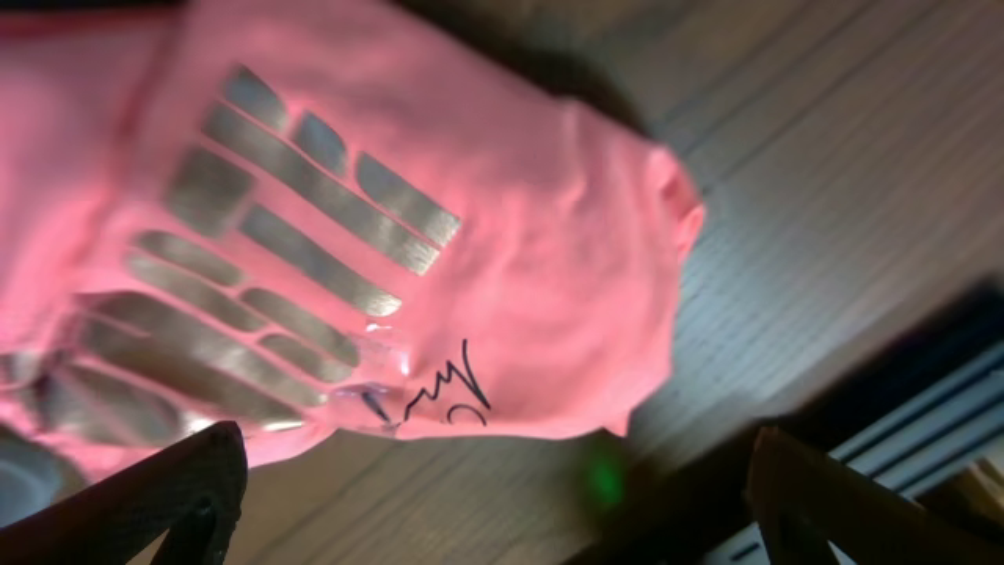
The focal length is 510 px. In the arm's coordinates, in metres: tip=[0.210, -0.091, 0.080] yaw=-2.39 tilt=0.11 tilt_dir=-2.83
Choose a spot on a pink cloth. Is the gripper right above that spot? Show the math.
Pink cloth: pixel (507, 245)
Spot straight below the gripper: (479, 325)
Gap right in the image ≈ 0.008 m
Gap up in the image ≈ 0.021 m
Image right, in the arm's axes = (cos(yaw), sin(yaw)) = (cos(-2.39), sin(-2.39)) = (-0.731, -0.683)
Image up, in the arm's axes = (-sin(yaw), cos(yaw)) = (0.683, -0.731)
Move = gap right × image right + gap up × image up = 0.008 × (-0.731, -0.683) + 0.021 × (0.683, -0.731) = (0.008, -0.021) m
New position = tip + move = (0.210, -0.091) + (0.008, -0.021) = (0.218, -0.112) m
Distance to move = √(0.008² + (-0.021)²) = 0.022 m
Lined up (within 0.02 m)? 0.022 ≥ 0.02, so no
